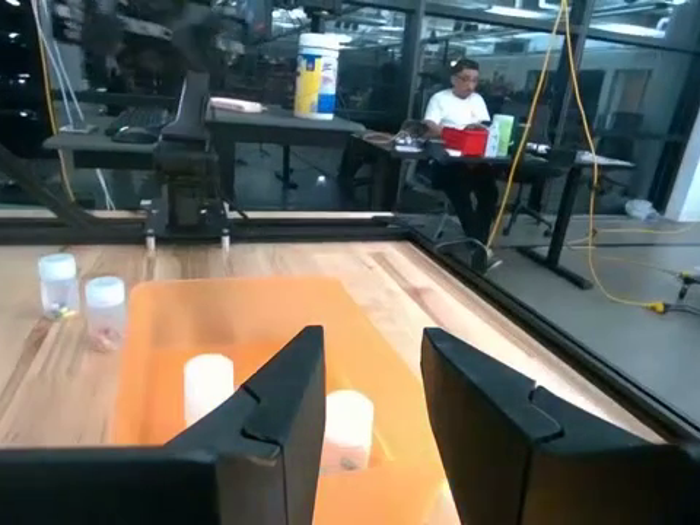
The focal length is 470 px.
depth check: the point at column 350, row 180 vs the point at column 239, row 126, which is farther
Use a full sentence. When the point at column 350, row 180 and the point at column 239, row 126 are compared by camera distance, the farther is the point at column 350, row 180.
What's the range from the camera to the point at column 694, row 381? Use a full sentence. The camera's distance to the point at column 694, row 381 comes out to 2.03 m.
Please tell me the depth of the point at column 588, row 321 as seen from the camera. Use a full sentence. The scene depth at the point at column 588, row 321 is 2.48 m.
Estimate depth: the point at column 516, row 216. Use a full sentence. The camera sees the point at column 516, row 216 at a depth of 3.71 m.
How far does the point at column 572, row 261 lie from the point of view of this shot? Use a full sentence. Seen from the camera, the point at column 572, row 261 lies at a depth of 3.33 m.
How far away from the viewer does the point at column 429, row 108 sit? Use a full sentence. From where the picture was taken, the point at column 429, row 108 is about 2.96 m away.
